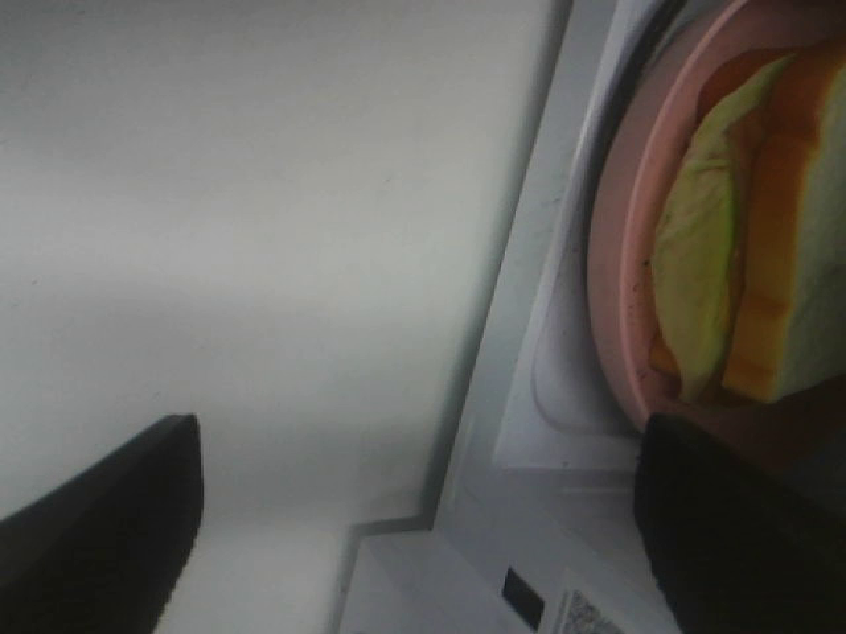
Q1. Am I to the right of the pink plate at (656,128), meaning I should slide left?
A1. no

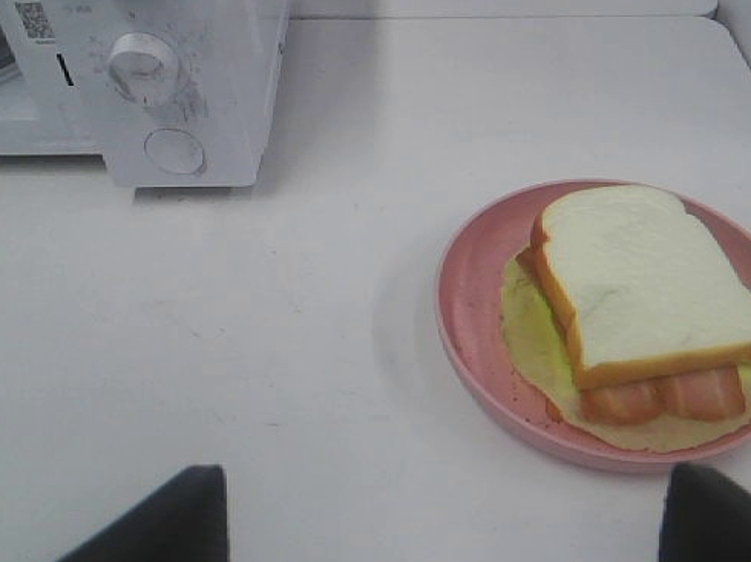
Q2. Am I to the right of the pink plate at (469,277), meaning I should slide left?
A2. no

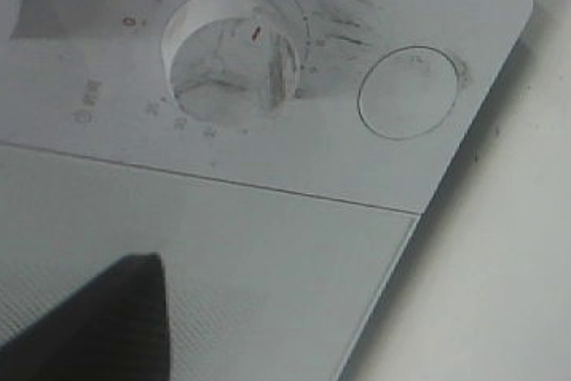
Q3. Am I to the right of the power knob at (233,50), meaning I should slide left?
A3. yes

